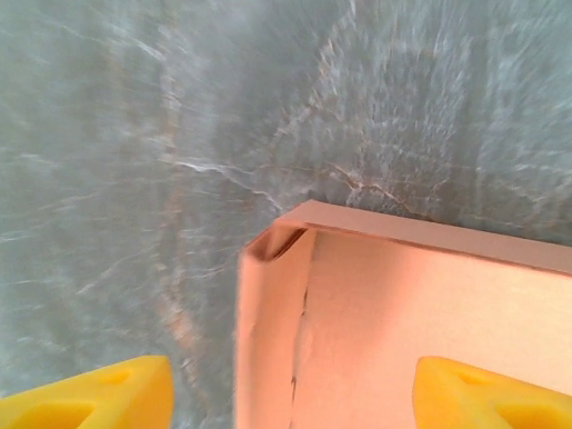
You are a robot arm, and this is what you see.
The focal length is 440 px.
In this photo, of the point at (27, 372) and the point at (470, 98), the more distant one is the point at (27, 372).
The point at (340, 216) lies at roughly 12.2 centimetres from the camera.
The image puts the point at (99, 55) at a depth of 13.9 centimetres.
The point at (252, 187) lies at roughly 13.7 centimetres from the camera.
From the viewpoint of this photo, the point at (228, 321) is 15.4 centimetres away.
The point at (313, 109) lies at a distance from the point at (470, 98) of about 4.2 centimetres.
